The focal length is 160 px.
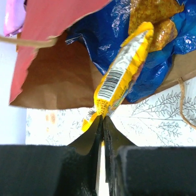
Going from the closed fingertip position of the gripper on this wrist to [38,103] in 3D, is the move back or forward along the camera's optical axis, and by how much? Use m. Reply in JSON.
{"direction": "forward", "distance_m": 0.051}

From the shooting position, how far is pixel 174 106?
0.666 ft

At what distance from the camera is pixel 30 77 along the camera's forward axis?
205 millimetres

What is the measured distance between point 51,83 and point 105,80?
98mm

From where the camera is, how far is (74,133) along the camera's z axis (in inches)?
15.09

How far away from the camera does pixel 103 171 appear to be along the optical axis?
11.6cm

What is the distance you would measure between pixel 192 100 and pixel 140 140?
0.097m

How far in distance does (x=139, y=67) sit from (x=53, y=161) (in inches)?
5.32

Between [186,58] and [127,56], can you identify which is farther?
[186,58]

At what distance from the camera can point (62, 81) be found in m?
0.228

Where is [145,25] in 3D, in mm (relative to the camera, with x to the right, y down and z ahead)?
(46, -70, 151)

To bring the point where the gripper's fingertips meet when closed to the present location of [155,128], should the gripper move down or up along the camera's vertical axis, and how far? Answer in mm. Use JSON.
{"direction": "down", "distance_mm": 24}

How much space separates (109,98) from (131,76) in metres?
0.030

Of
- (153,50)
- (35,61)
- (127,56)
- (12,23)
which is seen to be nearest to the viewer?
(127,56)

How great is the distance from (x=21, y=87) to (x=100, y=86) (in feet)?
0.324

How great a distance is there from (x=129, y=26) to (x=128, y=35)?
0.41 inches

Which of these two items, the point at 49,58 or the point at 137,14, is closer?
the point at 137,14

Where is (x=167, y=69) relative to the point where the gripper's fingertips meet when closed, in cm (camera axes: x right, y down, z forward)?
(7.7, -5.4, 3.8)

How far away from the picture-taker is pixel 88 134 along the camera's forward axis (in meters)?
0.098

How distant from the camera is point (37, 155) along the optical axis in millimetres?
33

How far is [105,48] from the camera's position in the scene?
0.231 metres

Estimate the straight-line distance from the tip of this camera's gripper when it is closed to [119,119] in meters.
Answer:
0.132

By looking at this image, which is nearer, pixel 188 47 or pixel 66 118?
pixel 188 47

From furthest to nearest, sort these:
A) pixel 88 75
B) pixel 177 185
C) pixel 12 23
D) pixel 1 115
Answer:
1. pixel 1 115
2. pixel 12 23
3. pixel 88 75
4. pixel 177 185

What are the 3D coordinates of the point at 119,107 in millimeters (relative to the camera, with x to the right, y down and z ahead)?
(37, 16, 276)

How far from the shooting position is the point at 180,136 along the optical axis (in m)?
0.197

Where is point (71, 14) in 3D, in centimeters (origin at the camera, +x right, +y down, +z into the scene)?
(-1.7, -5.5, 10.6)
